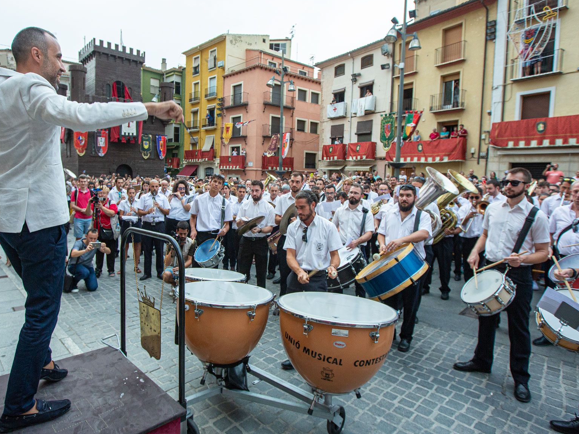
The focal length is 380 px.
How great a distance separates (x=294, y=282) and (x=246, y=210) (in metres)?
3.67

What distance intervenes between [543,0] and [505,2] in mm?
2002

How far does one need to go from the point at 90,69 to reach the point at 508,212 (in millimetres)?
39919

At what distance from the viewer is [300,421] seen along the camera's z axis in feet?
11.0

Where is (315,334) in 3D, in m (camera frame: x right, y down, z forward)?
(0.19, 0.87, 2.77)

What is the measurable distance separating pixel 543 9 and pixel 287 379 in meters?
21.7

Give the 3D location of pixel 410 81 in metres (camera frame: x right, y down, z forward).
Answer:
(7.78, -8.72, 24.53)

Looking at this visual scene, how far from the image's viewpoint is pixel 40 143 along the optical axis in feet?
7.05

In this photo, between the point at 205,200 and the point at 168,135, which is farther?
the point at 168,135

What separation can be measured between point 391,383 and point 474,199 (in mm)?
5825

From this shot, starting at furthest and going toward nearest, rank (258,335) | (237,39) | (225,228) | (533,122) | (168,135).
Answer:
1. (168,135)
2. (237,39)
3. (533,122)
4. (225,228)
5. (258,335)

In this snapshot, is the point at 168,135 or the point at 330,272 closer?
the point at 330,272

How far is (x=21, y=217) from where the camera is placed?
2092 millimetres

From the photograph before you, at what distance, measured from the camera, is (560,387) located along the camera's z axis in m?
4.09

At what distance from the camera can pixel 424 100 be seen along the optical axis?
2352 centimetres

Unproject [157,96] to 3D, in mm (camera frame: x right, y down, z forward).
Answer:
(-15300, -13853, 43355)

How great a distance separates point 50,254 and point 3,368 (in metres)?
2.88

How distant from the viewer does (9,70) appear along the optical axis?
7.12 ft

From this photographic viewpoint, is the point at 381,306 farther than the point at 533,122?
No

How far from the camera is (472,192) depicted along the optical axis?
7.36 meters

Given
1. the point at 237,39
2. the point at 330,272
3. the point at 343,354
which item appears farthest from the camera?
the point at 237,39

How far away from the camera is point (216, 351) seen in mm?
3043

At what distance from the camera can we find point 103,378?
2807 millimetres
